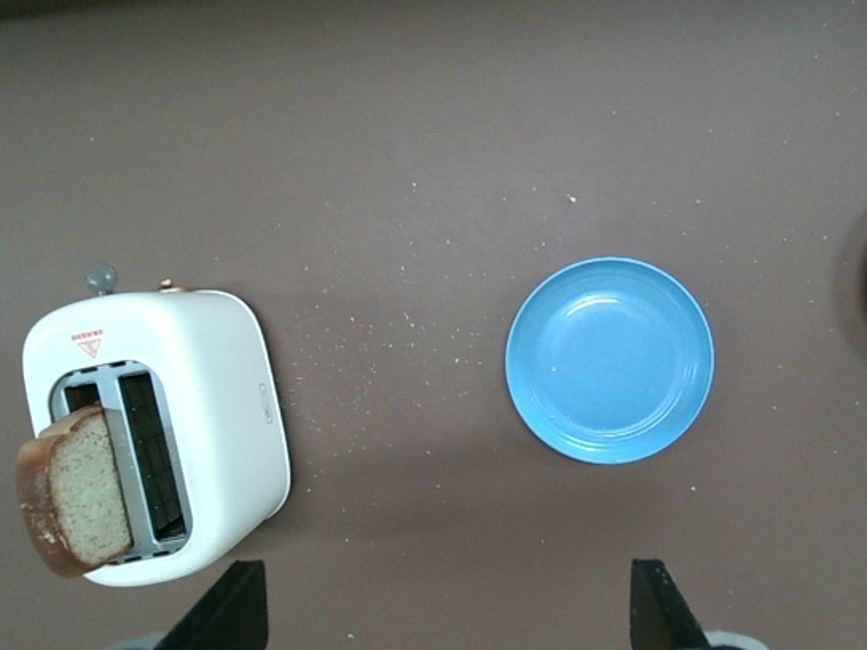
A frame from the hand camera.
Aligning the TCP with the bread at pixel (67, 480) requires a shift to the left.
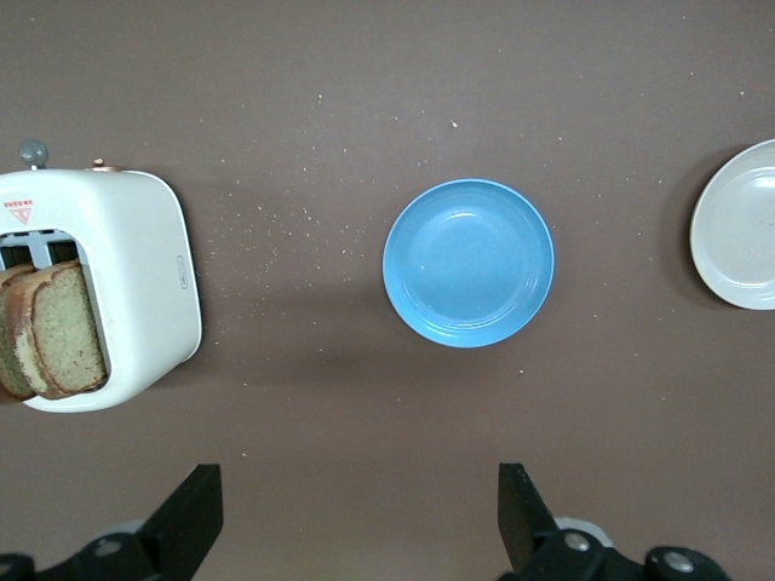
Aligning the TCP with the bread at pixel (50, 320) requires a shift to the left.
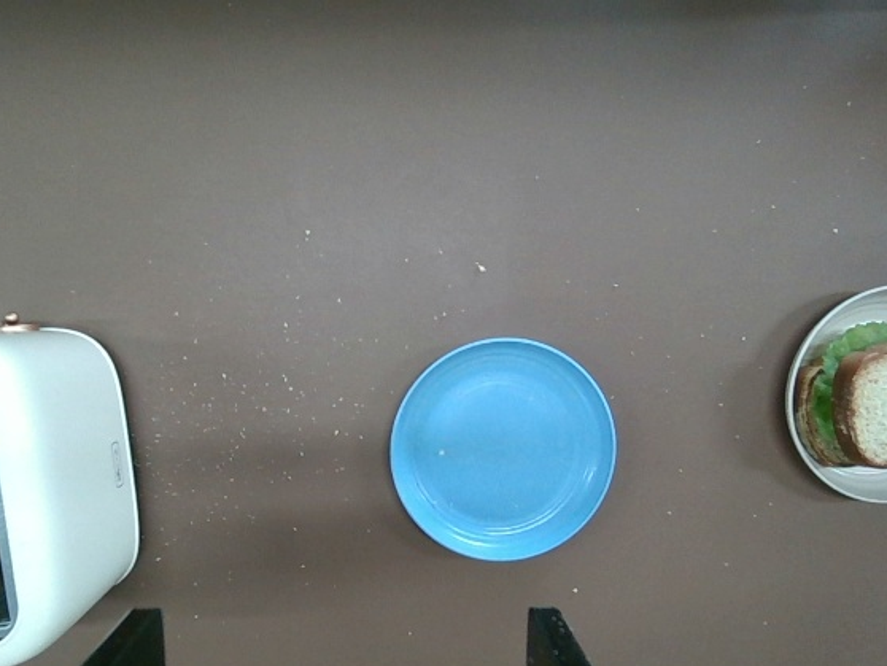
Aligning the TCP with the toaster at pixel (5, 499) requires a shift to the left.
